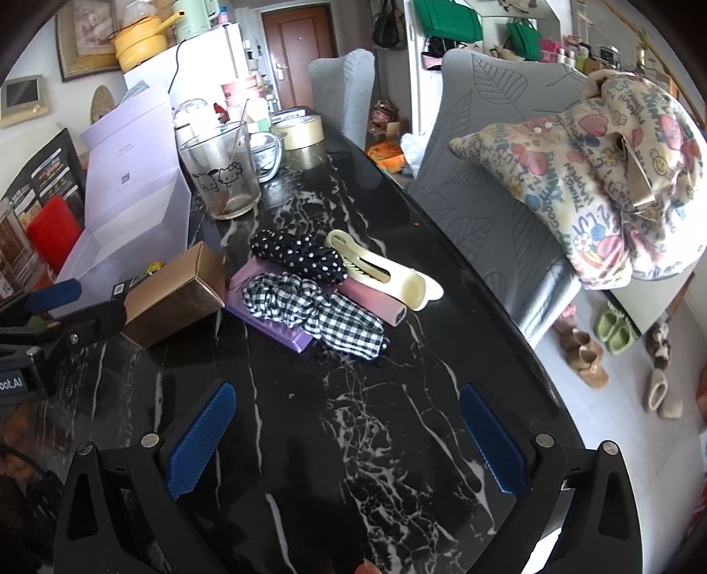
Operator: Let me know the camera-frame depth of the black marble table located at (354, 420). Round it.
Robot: approx. 6 in
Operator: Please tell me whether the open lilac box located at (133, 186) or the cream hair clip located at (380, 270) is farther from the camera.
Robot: the open lilac box
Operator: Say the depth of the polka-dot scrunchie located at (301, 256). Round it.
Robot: approx. 7 in
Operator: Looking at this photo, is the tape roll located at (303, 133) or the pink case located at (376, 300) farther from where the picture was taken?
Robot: the tape roll
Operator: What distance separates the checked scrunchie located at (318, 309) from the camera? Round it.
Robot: approx. 6 in
